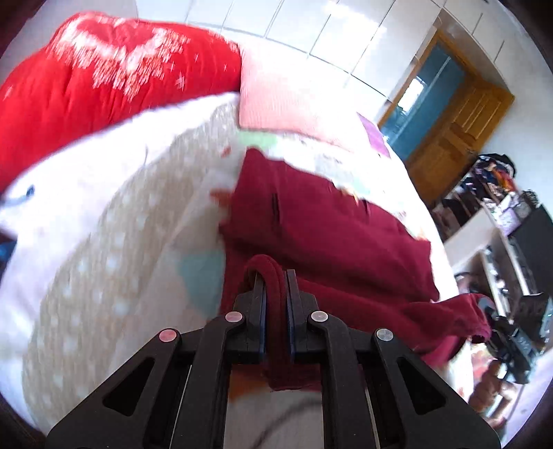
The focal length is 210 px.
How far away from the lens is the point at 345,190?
1.309ft

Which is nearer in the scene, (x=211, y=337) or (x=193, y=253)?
(x=211, y=337)

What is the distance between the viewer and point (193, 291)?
0.186 metres

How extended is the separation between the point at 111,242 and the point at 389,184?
0.641 meters

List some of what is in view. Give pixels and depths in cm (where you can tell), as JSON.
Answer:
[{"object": "wooden door", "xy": [456, 138]}, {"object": "bright red quilt", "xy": [103, 79]}, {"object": "dark red garment", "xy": [328, 225], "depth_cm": 27.9}, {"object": "pink folded cloth", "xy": [283, 100], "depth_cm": 40.7}, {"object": "patterned bedspread", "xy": [121, 241], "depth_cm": 17.8}]

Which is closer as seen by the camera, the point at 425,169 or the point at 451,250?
the point at 451,250

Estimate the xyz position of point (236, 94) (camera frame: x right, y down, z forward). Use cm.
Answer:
(-11.3, -40.8, 56.3)

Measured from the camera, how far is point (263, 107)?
400mm

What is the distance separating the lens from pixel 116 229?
18.2 centimetres

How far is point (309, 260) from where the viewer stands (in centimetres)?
23.6

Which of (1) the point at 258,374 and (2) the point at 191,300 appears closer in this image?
(1) the point at 258,374

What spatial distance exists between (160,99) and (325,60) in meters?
1.758

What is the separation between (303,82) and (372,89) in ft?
5.588

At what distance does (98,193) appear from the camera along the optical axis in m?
0.202

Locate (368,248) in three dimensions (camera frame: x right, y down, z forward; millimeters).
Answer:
(137, 32, 287)

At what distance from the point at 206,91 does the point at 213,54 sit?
0.106m

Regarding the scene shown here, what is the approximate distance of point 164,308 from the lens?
0.163 meters

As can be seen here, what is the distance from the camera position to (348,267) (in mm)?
251
